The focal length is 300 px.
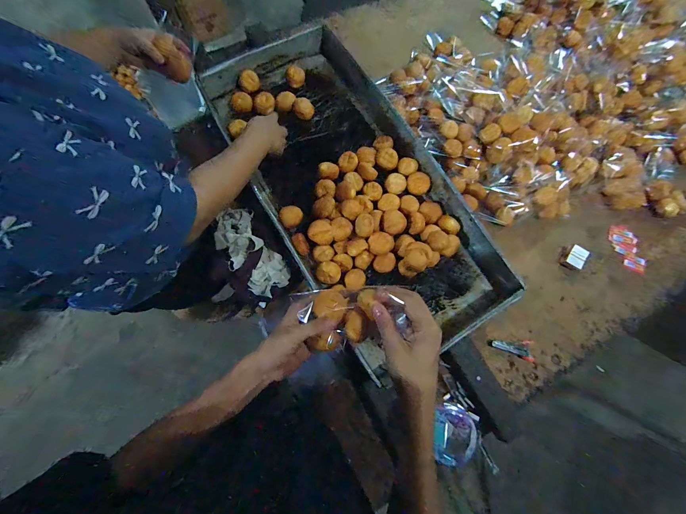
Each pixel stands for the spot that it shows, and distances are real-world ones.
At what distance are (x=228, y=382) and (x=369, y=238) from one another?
38.9 centimetres

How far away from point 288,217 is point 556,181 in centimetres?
65.9

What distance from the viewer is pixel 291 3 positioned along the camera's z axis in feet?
6.228

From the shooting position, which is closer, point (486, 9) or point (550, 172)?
point (550, 172)

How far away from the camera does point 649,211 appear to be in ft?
2.657

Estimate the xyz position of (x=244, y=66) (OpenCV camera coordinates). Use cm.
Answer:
(-25.2, -48.8, 76.8)

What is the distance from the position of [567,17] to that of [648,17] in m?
0.209

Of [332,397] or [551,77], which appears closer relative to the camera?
[332,397]

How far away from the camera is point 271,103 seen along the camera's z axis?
2.507 ft

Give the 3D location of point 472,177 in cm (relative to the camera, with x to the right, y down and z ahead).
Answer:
(33.4, -20.3, 77.2)

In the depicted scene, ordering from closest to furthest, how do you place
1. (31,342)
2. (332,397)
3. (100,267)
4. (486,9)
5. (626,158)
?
(100,267) → (332,397) → (626,158) → (486,9) → (31,342)

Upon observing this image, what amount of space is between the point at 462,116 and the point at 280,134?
0.490 metres

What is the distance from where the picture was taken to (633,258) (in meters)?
0.755

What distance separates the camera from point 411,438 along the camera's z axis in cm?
35.3

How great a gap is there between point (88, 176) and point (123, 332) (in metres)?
1.302

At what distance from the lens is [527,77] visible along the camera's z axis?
31.54 inches

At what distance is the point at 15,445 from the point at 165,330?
1.965 feet

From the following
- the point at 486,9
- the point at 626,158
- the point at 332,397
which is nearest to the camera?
the point at 332,397

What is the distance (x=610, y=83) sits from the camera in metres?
0.839

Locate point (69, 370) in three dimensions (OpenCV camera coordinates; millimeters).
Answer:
(-1175, 490, 1293)

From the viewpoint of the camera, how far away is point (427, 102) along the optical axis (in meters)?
0.819

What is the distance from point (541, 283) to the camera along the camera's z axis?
74.8 centimetres
